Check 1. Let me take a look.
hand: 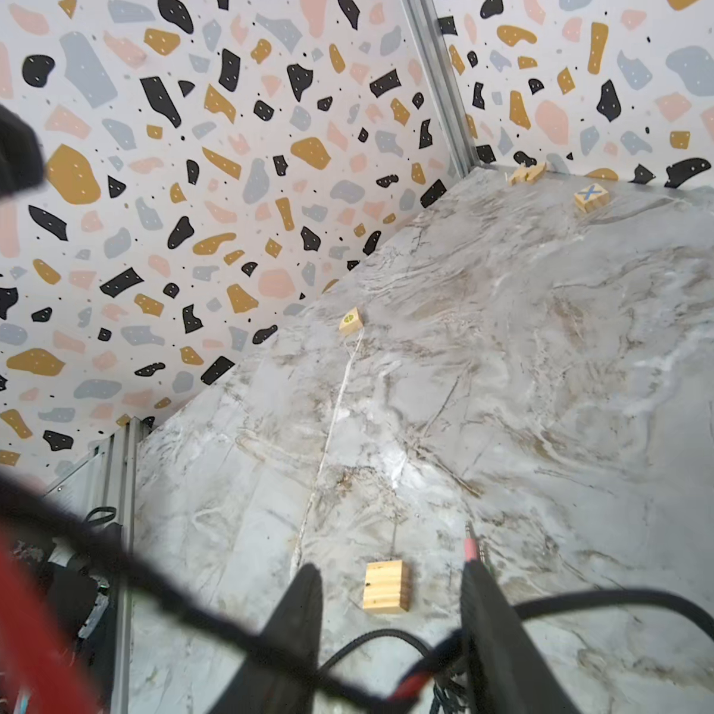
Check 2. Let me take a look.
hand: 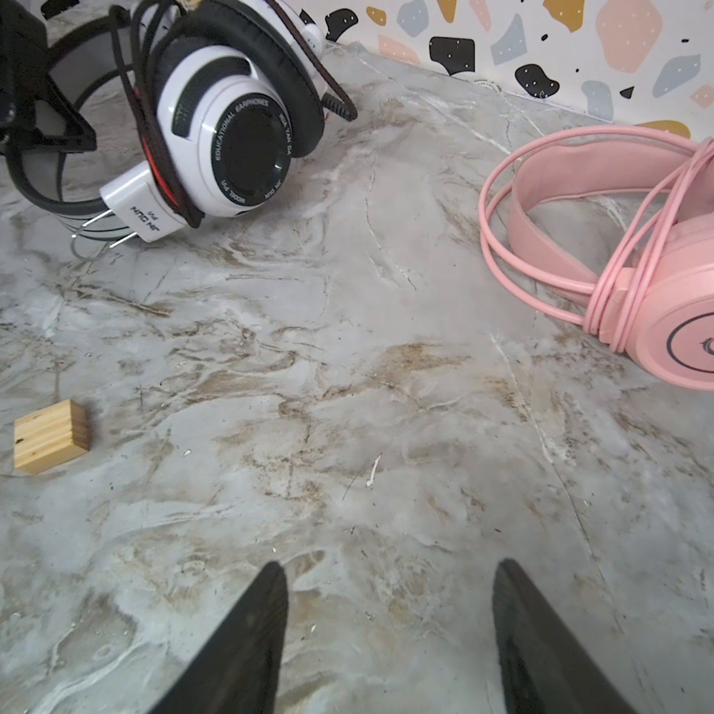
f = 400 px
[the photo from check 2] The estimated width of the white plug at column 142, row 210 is 3 centimetres.
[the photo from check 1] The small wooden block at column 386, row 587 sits 29 centimetres from the camera.
